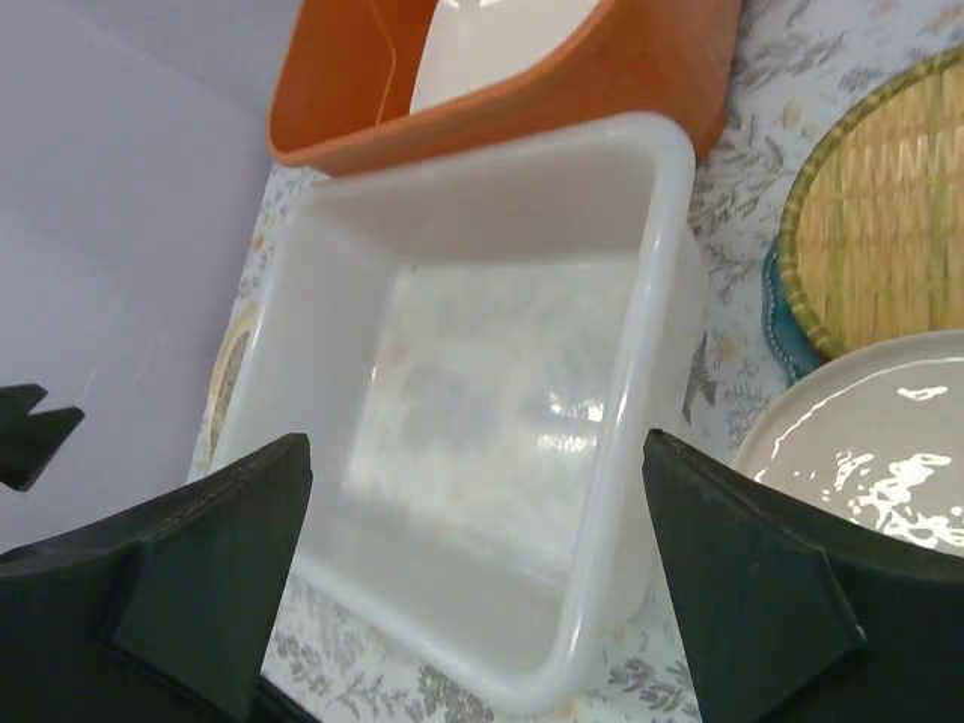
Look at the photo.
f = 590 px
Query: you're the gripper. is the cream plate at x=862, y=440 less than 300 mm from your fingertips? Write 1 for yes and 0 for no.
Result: 1
